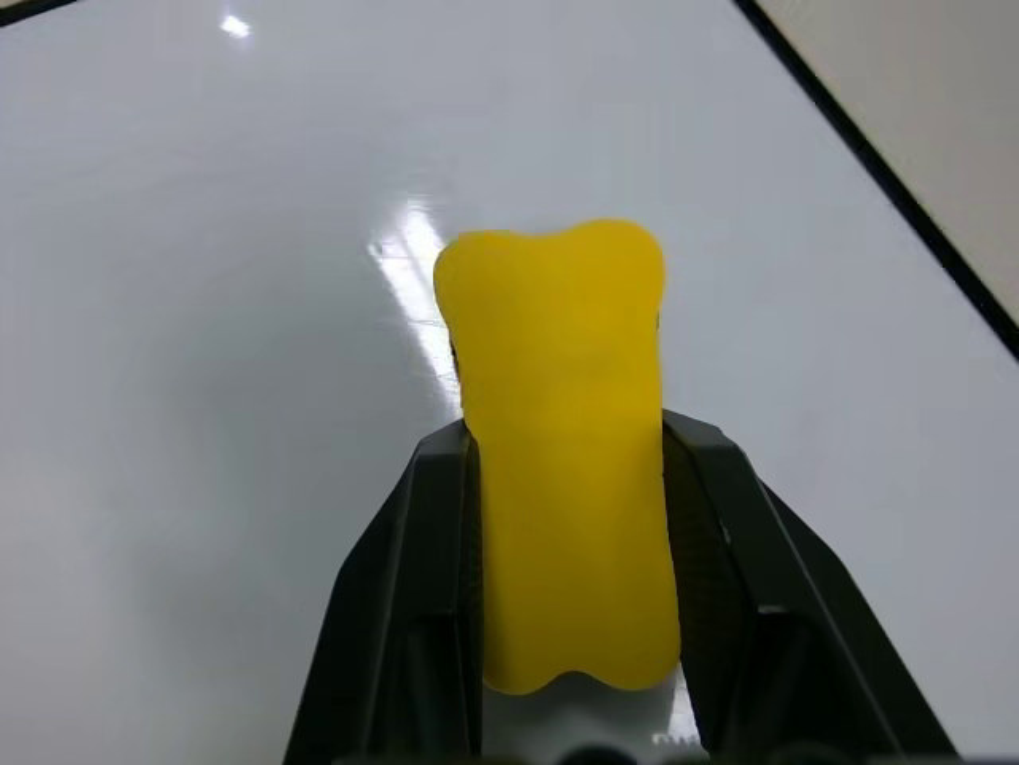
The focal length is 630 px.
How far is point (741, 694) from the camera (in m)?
0.066
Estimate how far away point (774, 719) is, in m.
0.065
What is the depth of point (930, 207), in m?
0.141
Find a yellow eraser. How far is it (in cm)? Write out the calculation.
Position in the image: (550, 314)
Edge pixels: (547, 237), (566, 671)
Size in pixels = √((566 - 547)² + (671 - 237)²) = 434 px
Actual size ≈ 6.2 cm
Distance = focal length · actual size / size in pixels = 630 · 6.2 / 434 = 9.0 cm
